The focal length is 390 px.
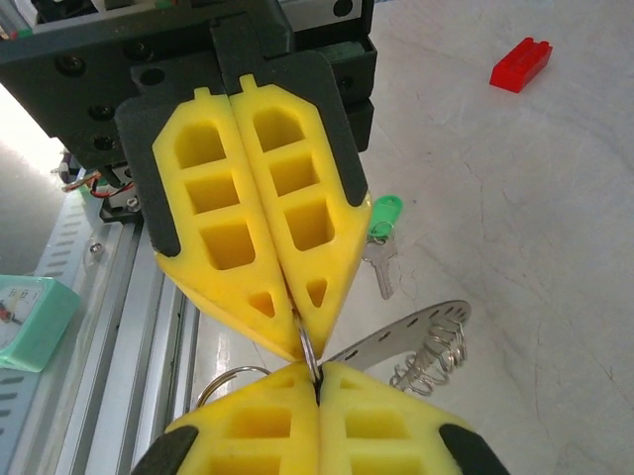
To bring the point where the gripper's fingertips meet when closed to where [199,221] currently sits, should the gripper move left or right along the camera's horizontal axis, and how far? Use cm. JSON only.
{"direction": "left", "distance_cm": 2.6}

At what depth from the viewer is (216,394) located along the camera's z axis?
250 millimetres

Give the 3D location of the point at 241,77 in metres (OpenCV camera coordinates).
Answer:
(-0.017, -0.039, 0.093)

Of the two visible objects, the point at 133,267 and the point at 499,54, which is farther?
the point at 499,54

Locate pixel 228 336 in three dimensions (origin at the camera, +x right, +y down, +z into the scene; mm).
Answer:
(-59, 69, 272)

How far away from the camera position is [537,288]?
0.863 feet

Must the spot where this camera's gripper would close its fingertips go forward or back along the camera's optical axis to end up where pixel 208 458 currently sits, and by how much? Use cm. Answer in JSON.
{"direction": "back", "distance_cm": 3.6}

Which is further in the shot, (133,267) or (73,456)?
(133,267)

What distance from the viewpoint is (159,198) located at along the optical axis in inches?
3.40

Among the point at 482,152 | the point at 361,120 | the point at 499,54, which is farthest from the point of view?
the point at 499,54

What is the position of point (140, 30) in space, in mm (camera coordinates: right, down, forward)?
(-43, -52, 96)

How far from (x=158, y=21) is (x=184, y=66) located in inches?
0.52

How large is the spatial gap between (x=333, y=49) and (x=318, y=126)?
0.155 ft

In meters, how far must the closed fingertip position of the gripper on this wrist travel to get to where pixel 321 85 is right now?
0.072

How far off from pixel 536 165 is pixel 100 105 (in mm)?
335

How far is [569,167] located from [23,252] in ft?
1.570

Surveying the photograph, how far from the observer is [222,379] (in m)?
0.249

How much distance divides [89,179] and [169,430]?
358mm

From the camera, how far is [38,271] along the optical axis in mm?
329

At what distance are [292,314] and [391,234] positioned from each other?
0.746 feet

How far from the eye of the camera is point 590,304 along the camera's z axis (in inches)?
9.91

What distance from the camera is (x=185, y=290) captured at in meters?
0.087

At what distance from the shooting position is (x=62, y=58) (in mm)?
94

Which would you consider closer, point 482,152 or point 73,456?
point 73,456

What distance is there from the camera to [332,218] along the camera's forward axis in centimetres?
9.0

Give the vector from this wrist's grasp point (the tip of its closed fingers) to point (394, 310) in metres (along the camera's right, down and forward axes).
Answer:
(0.055, 0.014, 0.175)

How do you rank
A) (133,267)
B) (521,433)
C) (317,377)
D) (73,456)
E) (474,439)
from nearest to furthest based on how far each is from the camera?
1. (474,439)
2. (317,377)
3. (521,433)
4. (73,456)
5. (133,267)
